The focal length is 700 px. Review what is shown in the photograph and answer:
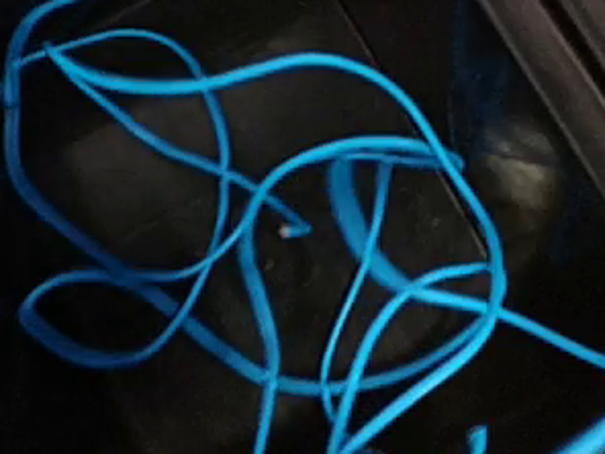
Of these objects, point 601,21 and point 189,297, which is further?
point 189,297

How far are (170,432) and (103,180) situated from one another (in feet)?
0.220

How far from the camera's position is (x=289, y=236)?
0.174m

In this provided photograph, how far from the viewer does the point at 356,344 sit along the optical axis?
172 mm

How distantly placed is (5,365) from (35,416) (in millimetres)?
11

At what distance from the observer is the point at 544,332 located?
0.160 meters

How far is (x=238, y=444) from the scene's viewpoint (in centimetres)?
17.0

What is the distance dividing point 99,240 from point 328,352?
0.064 m

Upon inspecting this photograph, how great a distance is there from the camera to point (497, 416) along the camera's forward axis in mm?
169

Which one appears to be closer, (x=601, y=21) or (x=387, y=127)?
(x=601, y=21)

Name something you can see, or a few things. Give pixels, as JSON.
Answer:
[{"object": "blue cable", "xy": [397, 148]}]

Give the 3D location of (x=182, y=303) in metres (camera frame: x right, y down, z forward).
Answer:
(-0.030, 0.019, 0.174)

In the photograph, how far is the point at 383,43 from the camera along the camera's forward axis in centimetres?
16.8

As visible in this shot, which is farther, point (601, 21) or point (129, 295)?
point (129, 295)

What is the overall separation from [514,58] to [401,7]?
0.143ft

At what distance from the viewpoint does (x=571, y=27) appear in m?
0.099

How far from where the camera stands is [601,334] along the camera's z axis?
12.3 centimetres

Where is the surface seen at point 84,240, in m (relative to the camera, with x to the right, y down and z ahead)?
(-0.056, 0.004, 0.175)
